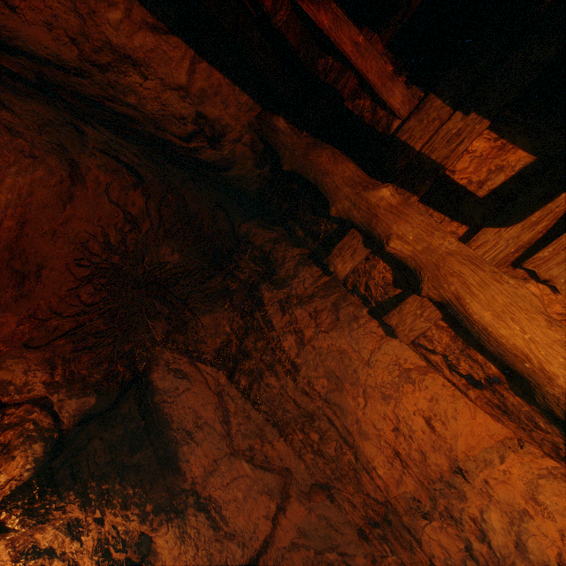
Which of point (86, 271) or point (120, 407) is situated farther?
point (120, 407)

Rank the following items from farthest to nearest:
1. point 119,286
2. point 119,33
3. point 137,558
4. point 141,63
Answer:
point 137,558
point 119,286
point 141,63
point 119,33

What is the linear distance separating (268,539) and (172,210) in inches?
140

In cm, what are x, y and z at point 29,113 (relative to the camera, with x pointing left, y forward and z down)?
(184, 205, -123)

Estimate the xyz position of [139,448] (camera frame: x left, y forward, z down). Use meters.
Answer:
(1.75, 3.44, 2.02)

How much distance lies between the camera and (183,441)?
3.53 m

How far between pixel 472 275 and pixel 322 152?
140cm

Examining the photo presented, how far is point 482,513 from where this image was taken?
6.03 feet

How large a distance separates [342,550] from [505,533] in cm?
146

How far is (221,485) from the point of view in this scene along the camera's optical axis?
329cm

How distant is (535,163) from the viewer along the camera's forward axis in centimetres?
189

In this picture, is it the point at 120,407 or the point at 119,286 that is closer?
the point at 119,286

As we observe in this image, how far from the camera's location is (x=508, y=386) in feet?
5.74

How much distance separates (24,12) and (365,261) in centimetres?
273

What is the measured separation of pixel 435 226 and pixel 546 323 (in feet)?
2.44

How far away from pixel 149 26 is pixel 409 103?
6.37ft

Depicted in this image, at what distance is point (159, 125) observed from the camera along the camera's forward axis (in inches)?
97.7

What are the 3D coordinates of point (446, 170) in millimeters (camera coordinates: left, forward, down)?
(-1161, 2014, -802)

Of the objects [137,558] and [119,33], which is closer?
[119,33]

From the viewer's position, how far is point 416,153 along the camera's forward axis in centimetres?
214

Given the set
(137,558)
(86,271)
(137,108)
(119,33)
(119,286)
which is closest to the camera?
(119,33)

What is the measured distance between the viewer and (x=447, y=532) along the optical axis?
6.57 ft

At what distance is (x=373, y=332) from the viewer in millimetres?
2430
